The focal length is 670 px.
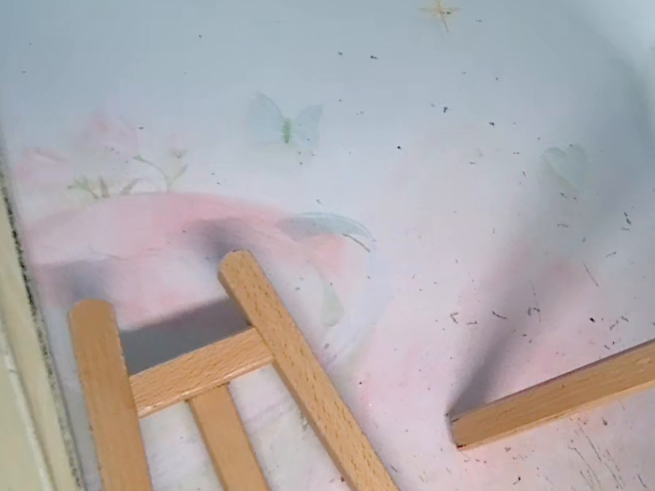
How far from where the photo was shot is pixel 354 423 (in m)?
0.357

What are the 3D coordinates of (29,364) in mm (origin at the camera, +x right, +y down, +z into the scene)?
(-133, 55, 366)

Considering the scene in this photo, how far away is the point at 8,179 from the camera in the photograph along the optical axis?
401 millimetres

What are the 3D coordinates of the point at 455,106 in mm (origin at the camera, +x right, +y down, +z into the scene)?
(91, -89, 467)

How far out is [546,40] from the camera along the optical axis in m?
0.502

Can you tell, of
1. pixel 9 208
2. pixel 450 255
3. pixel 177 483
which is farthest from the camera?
pixel 450 255

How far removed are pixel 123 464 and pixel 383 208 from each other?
0.196m

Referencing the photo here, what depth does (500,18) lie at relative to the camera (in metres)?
0.500

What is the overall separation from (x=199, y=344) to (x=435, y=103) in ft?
0.696

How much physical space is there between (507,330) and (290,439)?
146 millimetres

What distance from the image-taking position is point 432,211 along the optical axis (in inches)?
17.23

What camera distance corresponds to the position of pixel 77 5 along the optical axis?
1.450 feet

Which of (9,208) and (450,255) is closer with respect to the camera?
(9,208)

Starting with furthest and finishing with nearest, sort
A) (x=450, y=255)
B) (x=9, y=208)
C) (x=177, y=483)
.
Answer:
1. (x=450, y=255)
2. (x=9, y=208)
3. (x=177, y=483)

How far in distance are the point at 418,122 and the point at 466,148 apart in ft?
0.118

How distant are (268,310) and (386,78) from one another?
0.181 m

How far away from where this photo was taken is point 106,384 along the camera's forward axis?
0.343m

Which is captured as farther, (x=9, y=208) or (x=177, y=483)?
(x=9, y=208)

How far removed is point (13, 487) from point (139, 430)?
0.054m

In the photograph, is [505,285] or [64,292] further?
[505,285]

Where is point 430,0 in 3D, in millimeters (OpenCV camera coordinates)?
(77, -162, 492)

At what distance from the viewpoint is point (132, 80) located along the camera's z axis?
1.418ft

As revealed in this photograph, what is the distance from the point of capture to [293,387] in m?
0.360
